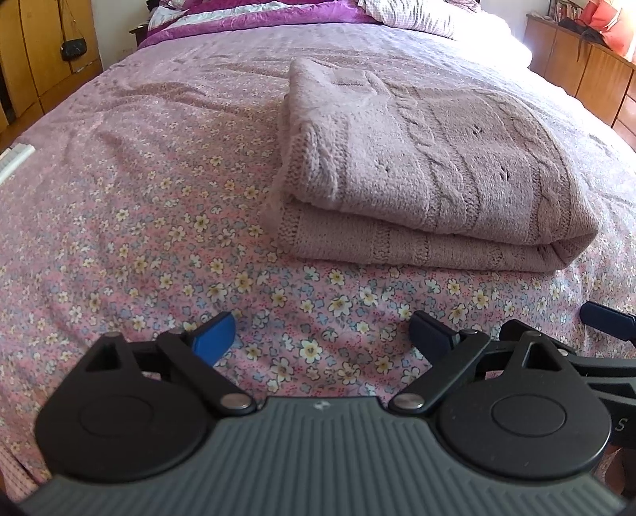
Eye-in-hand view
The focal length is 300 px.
What's the z-distance of the spot at pixel (169, 216) from the camera?
about 0.18m
Give the depth of the spot at pixel (215, 308) relative to the camera.
about 0.14m
Find the floral bedsheet and give the pixel.
(158, 222)
